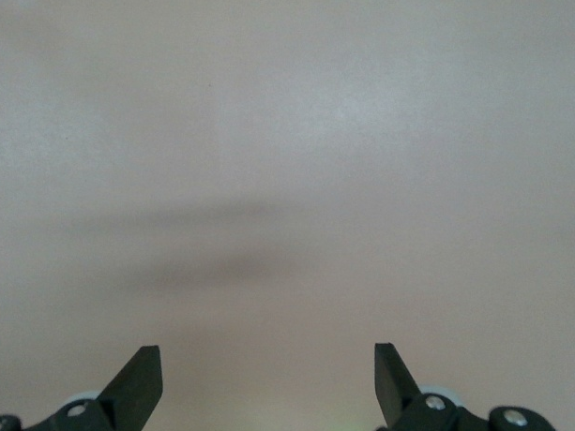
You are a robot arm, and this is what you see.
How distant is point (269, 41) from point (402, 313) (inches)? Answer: roughly 20.0 inches
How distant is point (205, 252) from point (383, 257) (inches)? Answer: roughly 12.0 inches
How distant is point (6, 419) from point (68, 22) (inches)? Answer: roughly 24.9 inches
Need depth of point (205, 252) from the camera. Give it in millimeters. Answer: The depth is 625 millimeters.
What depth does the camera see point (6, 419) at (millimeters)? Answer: Maybe 99 millimeters.
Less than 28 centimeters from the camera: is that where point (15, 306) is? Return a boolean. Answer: false
